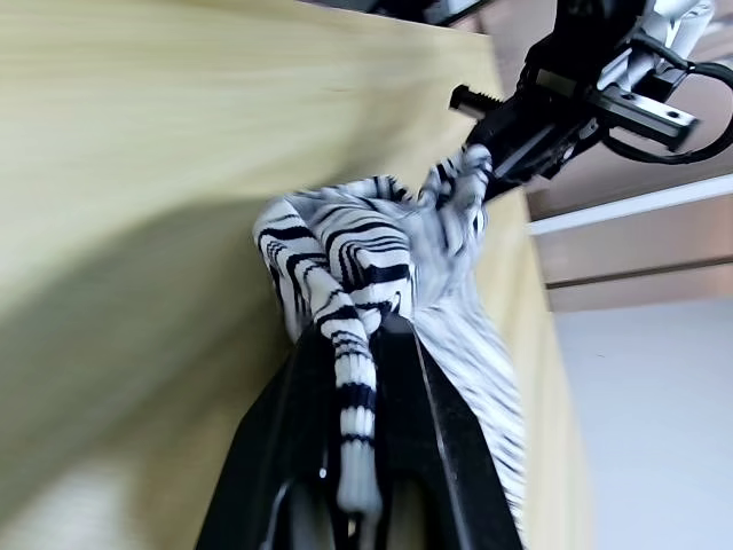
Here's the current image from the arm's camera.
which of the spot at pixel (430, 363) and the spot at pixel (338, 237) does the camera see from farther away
spot at pixel (338, 237)
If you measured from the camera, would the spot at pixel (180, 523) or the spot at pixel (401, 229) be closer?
spot at pixel (180, 523)
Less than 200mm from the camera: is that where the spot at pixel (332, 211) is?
Yes
